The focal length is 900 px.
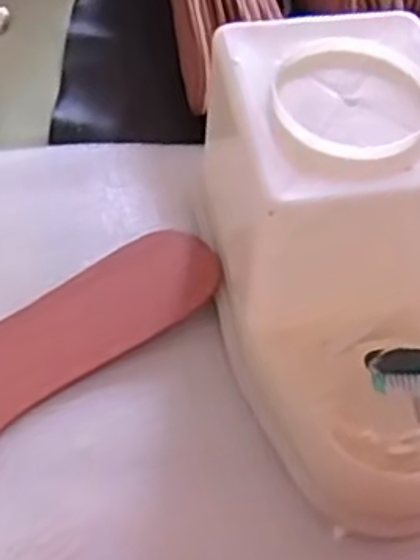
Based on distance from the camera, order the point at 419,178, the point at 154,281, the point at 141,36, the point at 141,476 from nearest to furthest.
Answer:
the point at 419,178
the point at 141,476
the point at 154,281
the point at 141,36

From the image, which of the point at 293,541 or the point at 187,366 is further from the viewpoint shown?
the point at 187,366

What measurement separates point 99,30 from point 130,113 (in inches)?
2.88

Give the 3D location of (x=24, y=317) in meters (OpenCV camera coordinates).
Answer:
(-0.084, 0.016, 0.426)

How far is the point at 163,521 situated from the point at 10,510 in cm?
6.1

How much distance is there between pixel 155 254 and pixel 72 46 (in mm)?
182

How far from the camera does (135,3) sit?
1.881ft

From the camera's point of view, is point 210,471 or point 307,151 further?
point 210,471

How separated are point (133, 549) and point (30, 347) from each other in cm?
10.5

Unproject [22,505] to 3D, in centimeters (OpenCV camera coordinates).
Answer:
(-7.3, 8.8, 37.8)

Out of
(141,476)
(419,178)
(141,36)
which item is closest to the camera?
(419,178)

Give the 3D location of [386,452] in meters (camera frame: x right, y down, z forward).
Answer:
(0.068, 0.066, 0.350)

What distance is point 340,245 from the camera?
1.133 feet

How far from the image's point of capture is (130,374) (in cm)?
41.1

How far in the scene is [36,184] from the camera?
473mm

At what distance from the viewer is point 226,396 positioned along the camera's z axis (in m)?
0.40

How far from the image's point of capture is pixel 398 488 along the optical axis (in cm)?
34.8

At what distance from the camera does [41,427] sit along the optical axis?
1.304ft

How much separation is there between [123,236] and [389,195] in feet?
0.53

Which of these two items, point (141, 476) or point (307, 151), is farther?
point (141, 476)

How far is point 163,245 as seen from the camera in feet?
1.43

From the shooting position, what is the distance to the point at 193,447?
389 millimetres

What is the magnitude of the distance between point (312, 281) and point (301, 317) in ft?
0.05
